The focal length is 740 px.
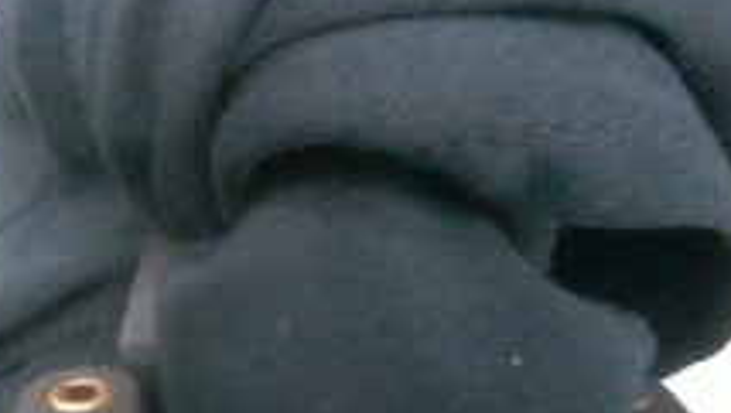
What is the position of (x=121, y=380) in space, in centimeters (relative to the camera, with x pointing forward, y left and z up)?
(7.6, 2.6, -1.9)

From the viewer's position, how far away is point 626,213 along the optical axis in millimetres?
68

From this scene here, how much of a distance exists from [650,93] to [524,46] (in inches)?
0.45

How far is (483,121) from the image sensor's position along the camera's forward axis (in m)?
0.065

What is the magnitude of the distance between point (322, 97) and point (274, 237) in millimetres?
14

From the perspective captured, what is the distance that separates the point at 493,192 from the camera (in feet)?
0.219

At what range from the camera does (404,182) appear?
0.069 meters

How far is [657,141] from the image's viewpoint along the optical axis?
0.220ft

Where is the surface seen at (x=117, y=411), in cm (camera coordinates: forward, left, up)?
(7.1, 2.5, -2.1)

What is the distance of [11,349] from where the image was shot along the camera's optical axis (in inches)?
3.99

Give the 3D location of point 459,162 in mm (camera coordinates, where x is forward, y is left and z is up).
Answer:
(66, -8, 4)

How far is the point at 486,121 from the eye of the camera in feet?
0.212

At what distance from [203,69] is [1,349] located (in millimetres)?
59

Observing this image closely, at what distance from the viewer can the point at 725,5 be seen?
75 millimetres

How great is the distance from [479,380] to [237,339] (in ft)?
0.071

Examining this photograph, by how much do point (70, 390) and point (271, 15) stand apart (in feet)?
0.145

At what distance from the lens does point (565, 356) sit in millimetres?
67
